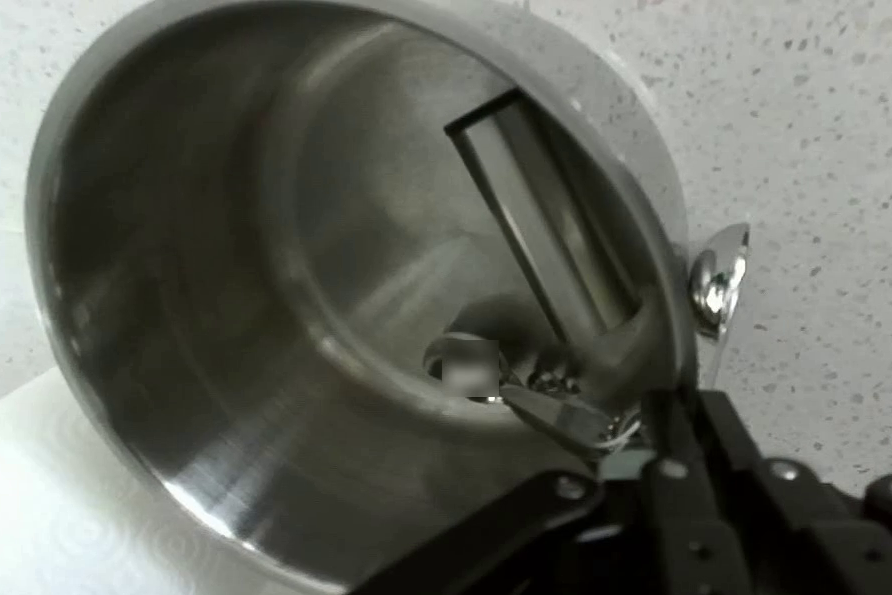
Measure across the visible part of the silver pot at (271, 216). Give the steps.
True size ≈ 18.6 cm
Opposite edges: (73, 388), (632, 91)
Apparent size = √((632 - 73)² + (388 - 91)²) = 633 px
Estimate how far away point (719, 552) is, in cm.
9.8
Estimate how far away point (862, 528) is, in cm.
10.3
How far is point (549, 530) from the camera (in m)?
0.110
